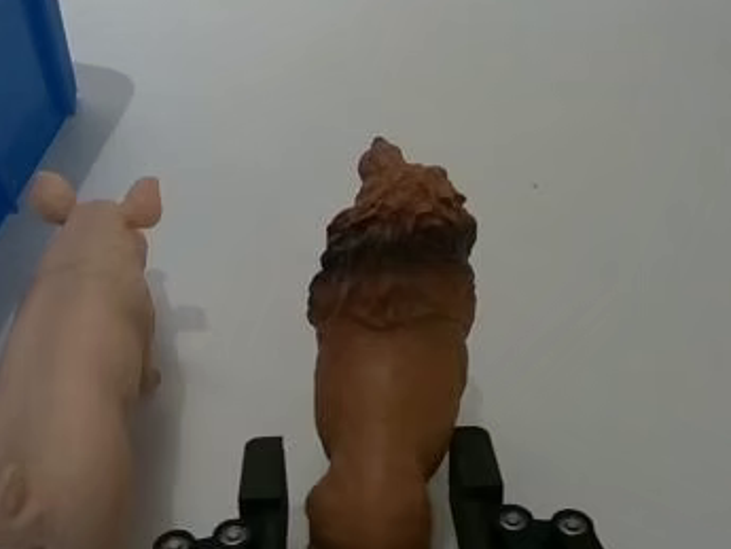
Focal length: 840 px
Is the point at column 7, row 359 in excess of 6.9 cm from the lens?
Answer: Yes
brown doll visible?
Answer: Yes
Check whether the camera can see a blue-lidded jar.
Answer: No
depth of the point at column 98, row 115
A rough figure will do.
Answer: 29 cm
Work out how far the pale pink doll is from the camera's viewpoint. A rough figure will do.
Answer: 15 cm
